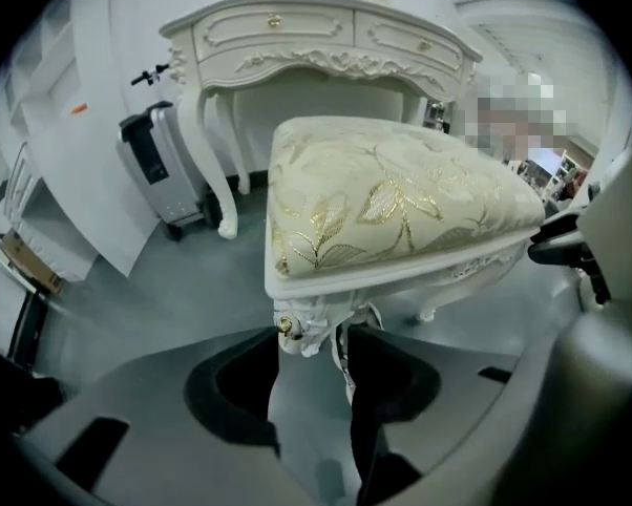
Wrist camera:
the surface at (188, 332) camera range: 0.408 metres.
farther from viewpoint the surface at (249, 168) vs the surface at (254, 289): The surface at (249, 168).
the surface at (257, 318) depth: 0.452 metres.
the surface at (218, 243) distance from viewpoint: 0.620 metres.
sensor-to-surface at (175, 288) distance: 0.487 metres.
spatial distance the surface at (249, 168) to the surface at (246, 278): 0.656 metres.
